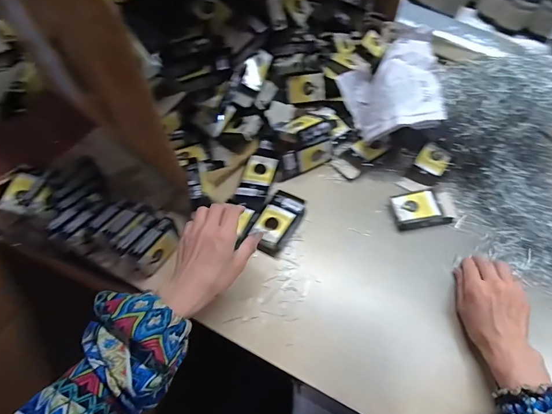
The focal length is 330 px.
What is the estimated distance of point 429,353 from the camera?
40.1cm

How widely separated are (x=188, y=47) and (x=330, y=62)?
0.893 feet

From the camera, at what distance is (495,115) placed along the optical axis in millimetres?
469

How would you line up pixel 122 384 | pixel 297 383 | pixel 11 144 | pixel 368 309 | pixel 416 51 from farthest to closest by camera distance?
pixel 11 144 > pixel 416 51 > pixel 368 309 > pixel 297 383 > pixel 122 384

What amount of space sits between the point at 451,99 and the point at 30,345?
3.018ft

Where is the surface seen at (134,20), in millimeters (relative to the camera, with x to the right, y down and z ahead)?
(-180, -239, 465)

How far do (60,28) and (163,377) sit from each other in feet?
1.61

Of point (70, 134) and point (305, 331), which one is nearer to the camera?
point (305, 331)

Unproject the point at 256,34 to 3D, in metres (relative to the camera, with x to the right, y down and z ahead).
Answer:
(-0.028, -0.275, 0.564)

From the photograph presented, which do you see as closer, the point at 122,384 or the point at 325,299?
the point at 122,384

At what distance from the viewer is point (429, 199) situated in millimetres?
513

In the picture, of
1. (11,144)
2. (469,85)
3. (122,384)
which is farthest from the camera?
(11,144)

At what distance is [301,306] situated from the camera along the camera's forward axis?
17.97 inches

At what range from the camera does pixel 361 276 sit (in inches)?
18.90

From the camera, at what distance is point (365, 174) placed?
0.58 metres

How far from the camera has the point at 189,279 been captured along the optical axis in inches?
14.77

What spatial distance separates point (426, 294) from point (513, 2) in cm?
76.7

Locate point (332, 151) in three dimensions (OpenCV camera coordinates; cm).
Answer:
(10.4, -9.7, 60.0)

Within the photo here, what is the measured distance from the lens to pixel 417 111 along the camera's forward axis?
0.51 m

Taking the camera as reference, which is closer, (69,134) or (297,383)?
(297,383)

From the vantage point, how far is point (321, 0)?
29.62 inches

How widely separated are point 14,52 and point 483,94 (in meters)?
1.03

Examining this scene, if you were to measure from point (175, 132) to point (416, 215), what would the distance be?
416mm
